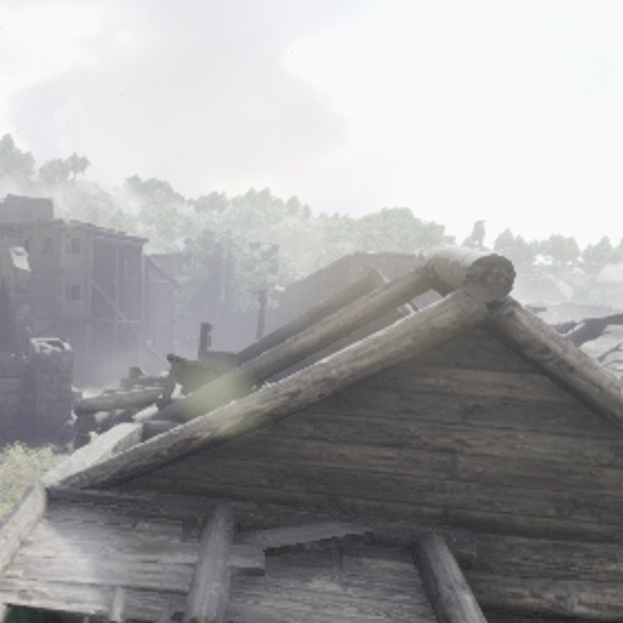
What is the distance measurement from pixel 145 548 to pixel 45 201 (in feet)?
192

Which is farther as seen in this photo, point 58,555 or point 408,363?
point 408,363

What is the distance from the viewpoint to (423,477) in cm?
788

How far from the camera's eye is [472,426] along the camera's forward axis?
309 inches

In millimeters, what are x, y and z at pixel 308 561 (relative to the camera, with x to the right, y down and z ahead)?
(-14, 2560, 7123)

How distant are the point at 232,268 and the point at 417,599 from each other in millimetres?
57227

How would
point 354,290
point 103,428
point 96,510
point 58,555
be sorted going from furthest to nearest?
point 354,290, point 103,428, point 96,510, point 58,555

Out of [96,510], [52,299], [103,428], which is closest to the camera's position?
[96,510]

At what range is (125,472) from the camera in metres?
7.71

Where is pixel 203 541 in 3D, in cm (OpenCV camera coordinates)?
(-107, 232, 691)

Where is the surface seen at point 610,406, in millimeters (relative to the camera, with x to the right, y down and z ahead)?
(2840, 1010, 7714)

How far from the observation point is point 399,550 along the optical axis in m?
7.66

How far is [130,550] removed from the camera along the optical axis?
6.71 m

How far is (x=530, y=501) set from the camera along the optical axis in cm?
793

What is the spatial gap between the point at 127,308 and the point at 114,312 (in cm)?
383

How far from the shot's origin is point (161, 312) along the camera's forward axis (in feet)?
175

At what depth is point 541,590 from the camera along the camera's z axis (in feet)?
25.5

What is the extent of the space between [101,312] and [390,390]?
43.2 metres

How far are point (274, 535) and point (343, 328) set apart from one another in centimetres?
539

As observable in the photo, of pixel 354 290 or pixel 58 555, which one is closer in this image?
pixel 58 555

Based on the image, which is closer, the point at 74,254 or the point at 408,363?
the point at 408,363

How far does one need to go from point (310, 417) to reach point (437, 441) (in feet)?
4.39

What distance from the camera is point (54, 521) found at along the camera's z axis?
23.8ft
